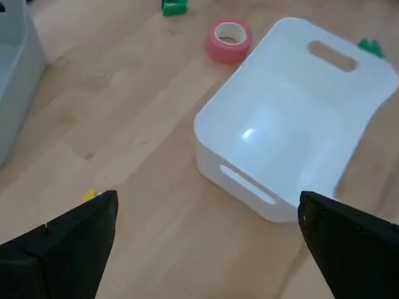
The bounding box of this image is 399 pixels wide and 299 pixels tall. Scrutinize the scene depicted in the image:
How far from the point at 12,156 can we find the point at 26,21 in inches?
5.84

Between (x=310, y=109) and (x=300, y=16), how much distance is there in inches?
6.93

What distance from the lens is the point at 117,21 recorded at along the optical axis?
0.386m

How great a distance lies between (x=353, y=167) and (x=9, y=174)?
0.389 metres

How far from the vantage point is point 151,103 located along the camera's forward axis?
333 mm

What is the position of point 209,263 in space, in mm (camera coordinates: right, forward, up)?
(9, 263, -112)

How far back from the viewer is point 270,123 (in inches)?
13.34

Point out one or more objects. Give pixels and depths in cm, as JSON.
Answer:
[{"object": "white tray", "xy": [345, 108], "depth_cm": 34.3}]

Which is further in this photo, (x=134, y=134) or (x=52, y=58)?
(x=52, y=58)

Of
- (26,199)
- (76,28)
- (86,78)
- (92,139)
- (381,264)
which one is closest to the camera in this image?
(381,264)

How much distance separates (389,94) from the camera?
0.282 metres

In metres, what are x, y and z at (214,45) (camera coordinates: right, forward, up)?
(0.019, 0.358, 0.137)

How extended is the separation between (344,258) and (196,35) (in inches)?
14.54

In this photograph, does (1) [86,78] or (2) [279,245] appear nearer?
(2) [279,245]

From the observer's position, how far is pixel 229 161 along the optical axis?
0.223 metres

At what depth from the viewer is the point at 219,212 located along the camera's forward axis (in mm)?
286

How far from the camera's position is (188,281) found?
25.4 centimetres

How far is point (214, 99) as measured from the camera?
250mm
